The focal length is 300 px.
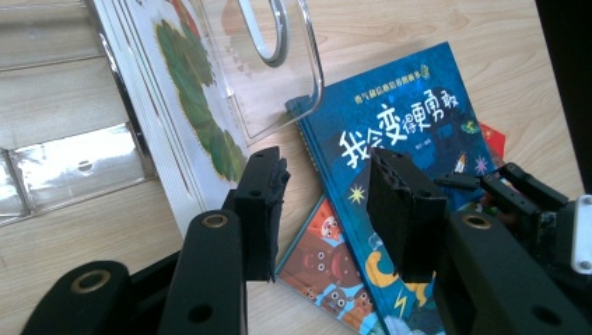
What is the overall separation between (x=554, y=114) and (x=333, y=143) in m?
0.425

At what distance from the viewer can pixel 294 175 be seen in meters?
0.286

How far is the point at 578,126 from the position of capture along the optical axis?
0.652 meters

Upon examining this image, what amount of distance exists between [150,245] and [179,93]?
13.8 cm

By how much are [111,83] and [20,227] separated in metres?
0.118

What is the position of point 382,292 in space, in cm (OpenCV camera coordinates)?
(8.0, 11.6, 28.1)

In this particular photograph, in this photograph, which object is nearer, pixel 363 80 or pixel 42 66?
pixel 42 66

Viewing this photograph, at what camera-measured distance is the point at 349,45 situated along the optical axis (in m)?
0.324

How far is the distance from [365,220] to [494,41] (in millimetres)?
346

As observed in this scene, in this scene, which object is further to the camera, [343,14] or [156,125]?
[343,14]

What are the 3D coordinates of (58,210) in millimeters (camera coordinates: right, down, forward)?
(-167, 30, 211)

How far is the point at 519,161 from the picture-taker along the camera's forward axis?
0.426 m

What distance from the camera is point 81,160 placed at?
21.9 cm

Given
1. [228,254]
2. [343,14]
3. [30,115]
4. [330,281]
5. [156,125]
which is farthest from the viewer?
[343,14]

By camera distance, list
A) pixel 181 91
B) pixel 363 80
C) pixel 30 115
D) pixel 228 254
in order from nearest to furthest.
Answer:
pixel 228 254 → pixel 181 91 → pixel 30 115 → pixel 363 80

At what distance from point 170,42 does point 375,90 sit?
19.9cm

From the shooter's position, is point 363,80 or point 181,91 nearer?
point 181,91

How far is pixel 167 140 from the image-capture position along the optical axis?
0.133 m

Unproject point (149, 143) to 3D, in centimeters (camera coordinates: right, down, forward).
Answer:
(-6.3, -1.0, 13.0)

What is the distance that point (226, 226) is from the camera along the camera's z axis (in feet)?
0.235

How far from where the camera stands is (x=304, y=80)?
0.485 feet

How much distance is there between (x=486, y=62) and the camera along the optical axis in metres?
0.415

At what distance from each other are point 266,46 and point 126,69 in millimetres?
82
